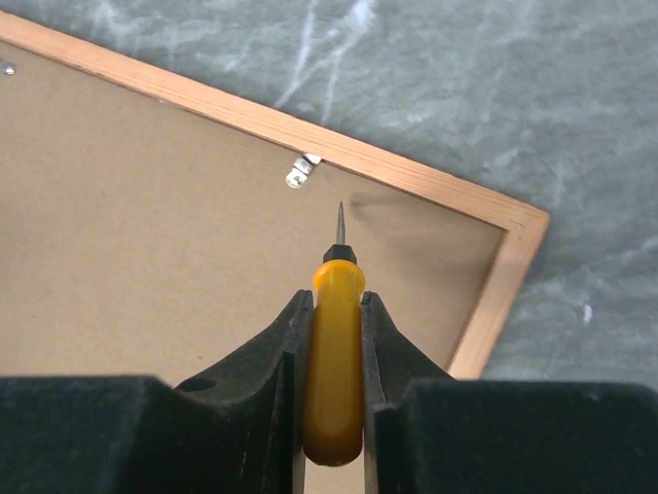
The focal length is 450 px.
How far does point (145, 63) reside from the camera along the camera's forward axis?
9.48 inches

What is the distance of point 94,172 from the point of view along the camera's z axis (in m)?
0.267

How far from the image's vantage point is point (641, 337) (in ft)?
0.656

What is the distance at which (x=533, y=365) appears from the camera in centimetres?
21.5

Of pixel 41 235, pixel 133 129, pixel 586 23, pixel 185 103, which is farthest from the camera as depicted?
pixel 41 235

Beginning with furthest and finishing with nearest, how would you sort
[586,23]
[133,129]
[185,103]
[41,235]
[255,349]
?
[41,235] → [133,129] → [185,103] → [586,23] → [255,349]

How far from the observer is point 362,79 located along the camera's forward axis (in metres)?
0.228

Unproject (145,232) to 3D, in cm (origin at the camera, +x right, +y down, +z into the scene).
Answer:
(-10.4, -0.9, 26.0)

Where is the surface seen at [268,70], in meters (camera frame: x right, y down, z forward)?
(-0.032, -0.095, 0.242)

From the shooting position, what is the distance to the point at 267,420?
0.213ft

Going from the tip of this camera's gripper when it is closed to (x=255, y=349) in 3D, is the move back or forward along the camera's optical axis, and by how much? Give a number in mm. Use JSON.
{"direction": "back", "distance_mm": 55}

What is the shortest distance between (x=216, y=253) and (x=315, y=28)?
0.429 feet

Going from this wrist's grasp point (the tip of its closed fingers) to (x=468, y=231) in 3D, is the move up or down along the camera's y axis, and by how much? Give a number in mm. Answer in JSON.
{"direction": "up", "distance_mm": 26}

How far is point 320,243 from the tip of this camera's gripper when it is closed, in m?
0.085

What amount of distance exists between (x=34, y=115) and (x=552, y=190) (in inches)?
11.65

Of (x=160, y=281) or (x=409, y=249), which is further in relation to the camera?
(x=160, y=281)

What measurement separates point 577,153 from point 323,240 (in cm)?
13.0

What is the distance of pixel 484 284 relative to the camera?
0.663 ft

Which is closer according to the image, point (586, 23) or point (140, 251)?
point (586, 23)

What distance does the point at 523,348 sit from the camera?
215mm

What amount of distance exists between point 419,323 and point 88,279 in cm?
19.6

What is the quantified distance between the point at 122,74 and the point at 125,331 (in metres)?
0.144

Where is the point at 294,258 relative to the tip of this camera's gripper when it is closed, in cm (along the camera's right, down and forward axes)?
(-2.1, -1.2, 8.7)

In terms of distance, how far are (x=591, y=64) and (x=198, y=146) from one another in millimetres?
201

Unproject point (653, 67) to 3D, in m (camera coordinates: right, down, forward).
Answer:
(0.147, -0.081, 0.191)

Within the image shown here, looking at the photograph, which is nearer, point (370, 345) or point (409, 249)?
point (370, 345)

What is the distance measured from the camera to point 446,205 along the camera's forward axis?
202 mm
